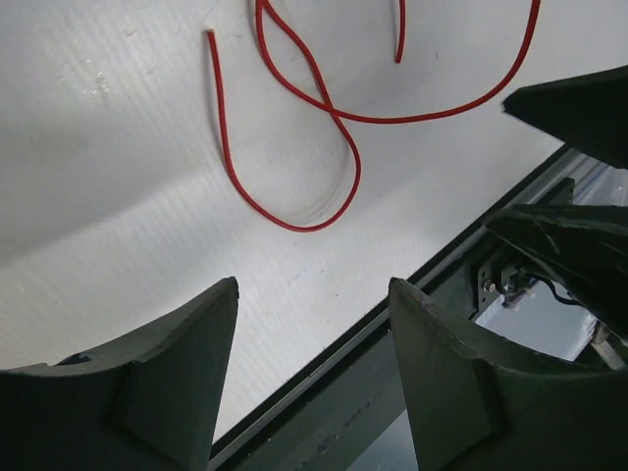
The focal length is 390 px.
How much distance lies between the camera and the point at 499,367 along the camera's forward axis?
0.065 meters

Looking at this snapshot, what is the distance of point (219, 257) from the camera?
0.219 metres

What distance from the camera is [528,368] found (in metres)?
0.064

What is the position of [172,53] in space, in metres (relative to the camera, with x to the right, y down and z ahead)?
(-0.061, -0.084, 0.167)

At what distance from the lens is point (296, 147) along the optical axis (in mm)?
223

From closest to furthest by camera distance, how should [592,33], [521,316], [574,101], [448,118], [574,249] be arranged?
[574,249]
[574,101]
[448,118]
[592,33]
[521,316]

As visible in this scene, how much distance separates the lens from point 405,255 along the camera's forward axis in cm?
32.6

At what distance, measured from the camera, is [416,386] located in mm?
112

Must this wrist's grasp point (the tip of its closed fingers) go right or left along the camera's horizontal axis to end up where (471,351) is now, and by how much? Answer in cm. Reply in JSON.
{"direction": "right", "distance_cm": 3.4}

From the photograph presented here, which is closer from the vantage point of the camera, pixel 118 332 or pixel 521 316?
pixel 118 332

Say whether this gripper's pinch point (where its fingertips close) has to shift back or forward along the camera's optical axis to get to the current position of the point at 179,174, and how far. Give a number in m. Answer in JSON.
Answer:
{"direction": "forward", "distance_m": 0.039}

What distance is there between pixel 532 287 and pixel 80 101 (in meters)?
0.533

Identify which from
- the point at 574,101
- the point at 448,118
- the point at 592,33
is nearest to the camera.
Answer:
the point at 574,101

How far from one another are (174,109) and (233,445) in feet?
0.779

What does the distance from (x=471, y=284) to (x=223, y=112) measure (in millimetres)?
326

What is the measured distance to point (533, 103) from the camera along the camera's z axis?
175 mm

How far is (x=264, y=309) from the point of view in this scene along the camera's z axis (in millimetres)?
254

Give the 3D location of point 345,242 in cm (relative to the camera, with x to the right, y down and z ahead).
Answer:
(2.3, -0.1, 27.6)

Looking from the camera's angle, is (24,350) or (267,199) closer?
(24,350)

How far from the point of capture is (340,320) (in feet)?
1.001

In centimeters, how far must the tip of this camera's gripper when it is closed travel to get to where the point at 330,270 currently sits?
12.8

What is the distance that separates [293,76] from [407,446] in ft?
1.476

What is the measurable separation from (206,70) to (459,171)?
0.231 meters

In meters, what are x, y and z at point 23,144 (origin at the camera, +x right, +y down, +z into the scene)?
(-0.113, -0.039, 0.149)

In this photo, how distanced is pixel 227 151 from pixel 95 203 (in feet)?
0.215

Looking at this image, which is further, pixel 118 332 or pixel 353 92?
pixel 353 92

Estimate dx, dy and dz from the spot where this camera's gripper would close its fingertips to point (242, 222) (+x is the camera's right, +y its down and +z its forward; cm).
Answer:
(-3.8, -3.0, 7.0)
